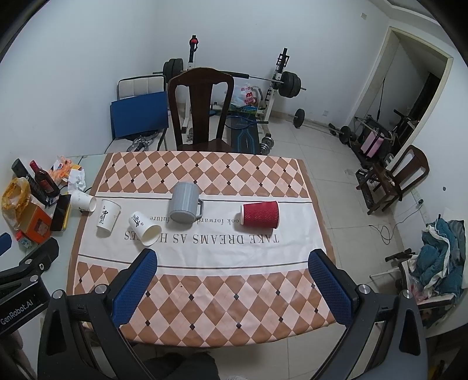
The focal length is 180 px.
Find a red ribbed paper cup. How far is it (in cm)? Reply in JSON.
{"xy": [263, 214], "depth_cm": 51.3}
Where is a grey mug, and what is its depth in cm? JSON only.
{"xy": [184, 203], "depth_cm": 48.7}
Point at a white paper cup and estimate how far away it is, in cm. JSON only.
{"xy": [146, 230], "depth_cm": 43.1}
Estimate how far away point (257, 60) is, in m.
1.720
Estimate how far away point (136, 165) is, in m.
0.637
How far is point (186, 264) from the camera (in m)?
0.465
